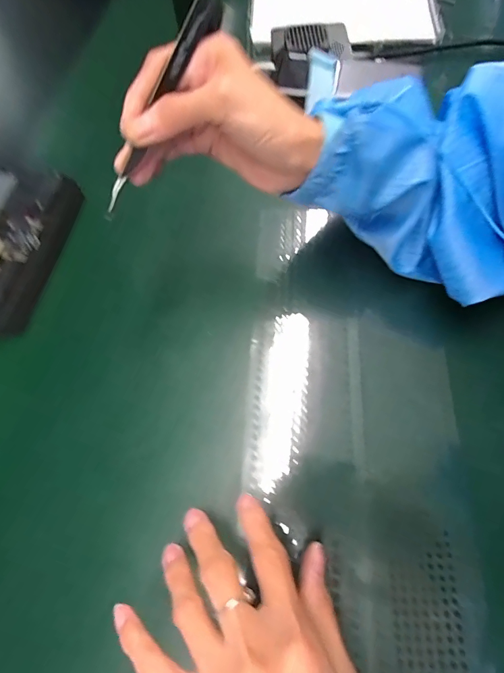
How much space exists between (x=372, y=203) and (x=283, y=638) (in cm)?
23.1

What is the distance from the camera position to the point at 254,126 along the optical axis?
0.210 m

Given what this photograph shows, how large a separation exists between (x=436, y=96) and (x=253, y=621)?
50.0 centimetres

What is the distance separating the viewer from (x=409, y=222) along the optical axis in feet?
0.817

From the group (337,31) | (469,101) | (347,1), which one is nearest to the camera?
(469,101)

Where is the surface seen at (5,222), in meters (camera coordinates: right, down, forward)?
(-0.203, -0.093, 0.331)

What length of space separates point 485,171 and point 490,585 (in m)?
0.283

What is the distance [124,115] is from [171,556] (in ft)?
0.783

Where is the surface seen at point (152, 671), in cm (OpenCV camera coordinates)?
(-4.1, 14.2, 15.5)

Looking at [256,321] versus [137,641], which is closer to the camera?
[137,641]

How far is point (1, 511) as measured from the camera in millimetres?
414

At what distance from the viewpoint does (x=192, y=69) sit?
0.699 ft

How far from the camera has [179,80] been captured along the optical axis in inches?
8.55

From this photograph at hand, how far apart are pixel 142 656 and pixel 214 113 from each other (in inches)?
10.30

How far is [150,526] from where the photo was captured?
1.707 ft

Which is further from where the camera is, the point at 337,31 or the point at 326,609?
the point at 337,31

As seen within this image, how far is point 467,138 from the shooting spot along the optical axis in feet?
0.743

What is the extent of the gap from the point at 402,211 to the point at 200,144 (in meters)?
0.139

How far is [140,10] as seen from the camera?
0.549 metres

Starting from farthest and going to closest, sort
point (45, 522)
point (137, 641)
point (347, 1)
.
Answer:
1. point (347, 1)
2. point (45, 522)
3. point (137, 641)

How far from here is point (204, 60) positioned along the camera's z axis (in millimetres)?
210

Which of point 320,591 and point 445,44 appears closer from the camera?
point 320,591

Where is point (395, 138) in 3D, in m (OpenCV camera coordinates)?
(0.085, -0.115, 0.220)
